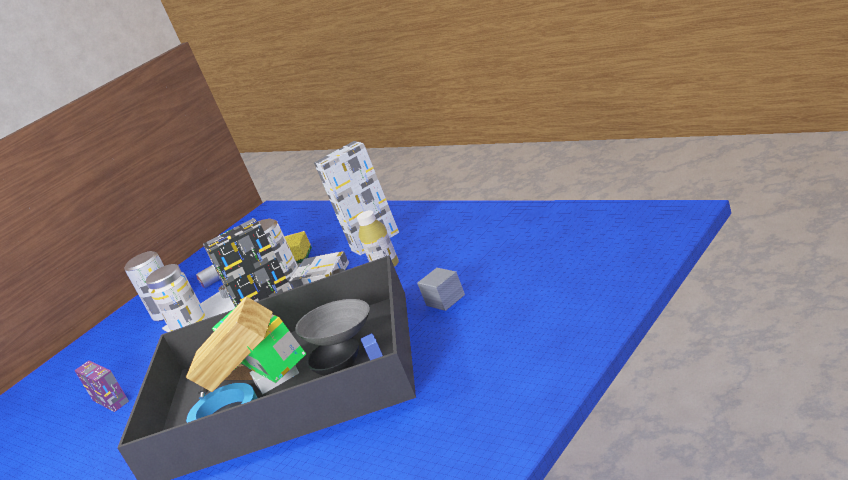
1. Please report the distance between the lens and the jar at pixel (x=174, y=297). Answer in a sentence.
The depth of the jar at pixel (x=174, y=297) is 158 cm.
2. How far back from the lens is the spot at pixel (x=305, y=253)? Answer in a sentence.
The range from the camera to the spot at pixel (x=305, y=253) is 174 cm.
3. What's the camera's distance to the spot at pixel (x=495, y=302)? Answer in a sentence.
The distance between the camera and the spot at pixel (x=495, y=302) comes out to 136 cm.
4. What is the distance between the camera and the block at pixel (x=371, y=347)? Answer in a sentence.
The photo places the block at pixel (x=371, y=347) at a depth of 132 cm.
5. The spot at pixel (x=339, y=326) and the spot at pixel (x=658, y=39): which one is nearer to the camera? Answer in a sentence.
Of the spot at pixel (x=658, y=39) and the spot at pixel (x=339, y=326), the one nearer the lens is the spot at pixel (x=339, y=326).
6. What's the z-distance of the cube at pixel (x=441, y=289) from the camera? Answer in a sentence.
The z-distance from the camera to the cube at pixel (x=441, y=289) is 138 cm.
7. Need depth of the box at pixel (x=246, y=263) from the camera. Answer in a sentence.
The box at pixel (x=246, y=263) appears at a camera distance of 149 cm.
